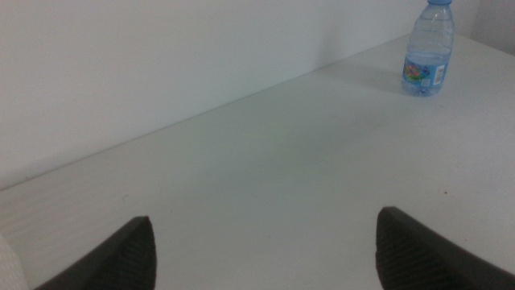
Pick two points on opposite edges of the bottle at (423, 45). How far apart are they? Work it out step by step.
True size ≈ 6.4 cm
Edge pixels: (408, 43), (451, 51)
Size in pixels = √((451 − 408)² + (51 − 43)²) = 44 px
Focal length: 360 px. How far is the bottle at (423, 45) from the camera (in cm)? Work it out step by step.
Distance from the camera = focal length × true size ÷ size in pixels = 360 × 6.4 ÷ 44 = 52.4 cm
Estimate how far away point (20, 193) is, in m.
0.517
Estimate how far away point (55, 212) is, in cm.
48.3
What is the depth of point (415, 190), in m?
0.451
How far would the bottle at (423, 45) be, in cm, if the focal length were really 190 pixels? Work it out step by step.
Distance from the camera = focal length × true size ÷ size in pixels = 190 × 6.4 ÷ 44 = 27.6 cm
